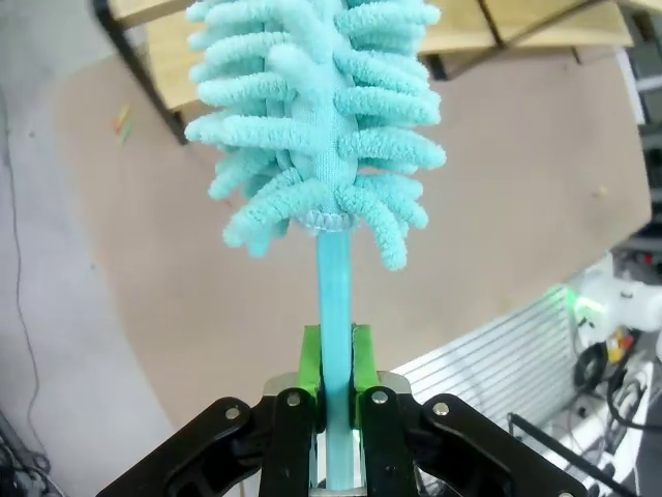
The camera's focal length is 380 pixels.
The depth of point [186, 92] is 12 inches.
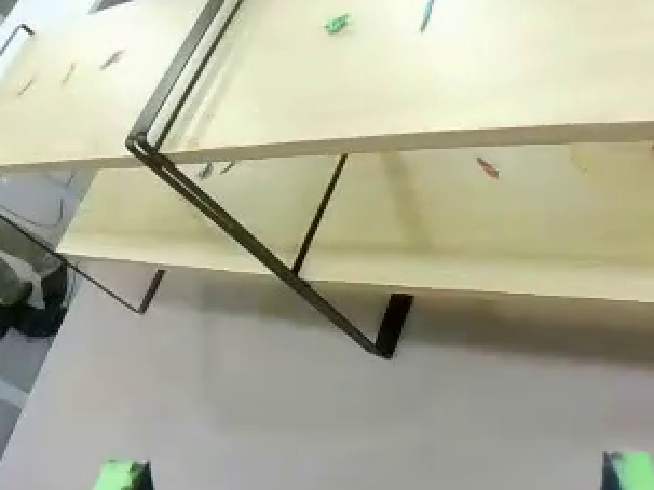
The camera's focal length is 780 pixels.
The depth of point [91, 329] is 43 inches.
